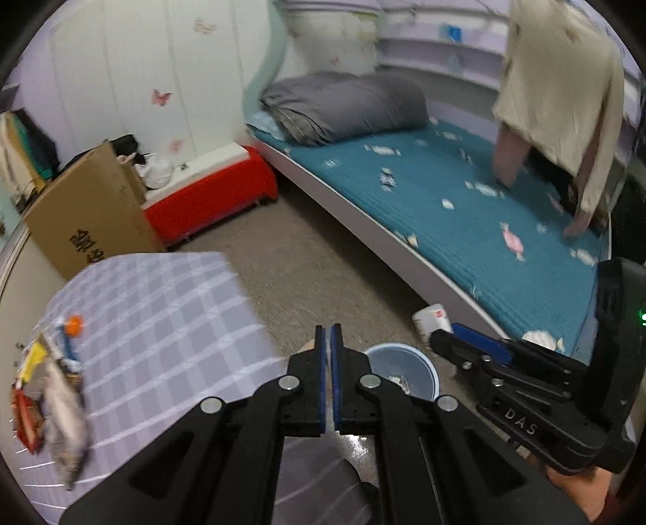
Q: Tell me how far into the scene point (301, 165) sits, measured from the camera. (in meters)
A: 1.040 meters
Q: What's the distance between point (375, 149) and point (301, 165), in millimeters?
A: 362 millimeters
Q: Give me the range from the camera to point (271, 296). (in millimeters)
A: 1090 millimeters
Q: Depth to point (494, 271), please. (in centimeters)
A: 54.4 centimeters
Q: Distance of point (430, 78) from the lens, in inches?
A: 50.6 inches
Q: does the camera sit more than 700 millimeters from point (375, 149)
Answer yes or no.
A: yes
